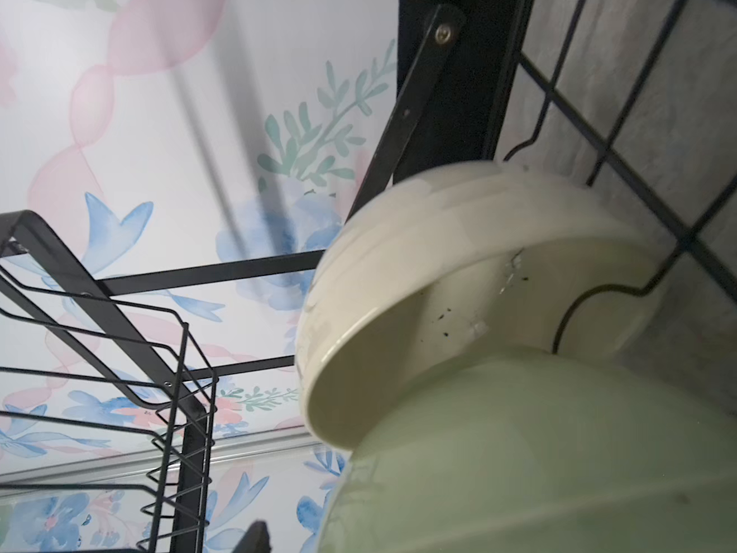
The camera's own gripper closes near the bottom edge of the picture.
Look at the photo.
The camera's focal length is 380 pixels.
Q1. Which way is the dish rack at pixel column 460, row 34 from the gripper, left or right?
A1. For the dish rack at pixel column 460, row 34, it's right.

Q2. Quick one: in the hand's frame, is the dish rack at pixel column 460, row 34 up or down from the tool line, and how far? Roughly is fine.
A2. Go 5 in up.

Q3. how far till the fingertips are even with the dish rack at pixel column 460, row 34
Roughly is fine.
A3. 5 in along the approach axis.

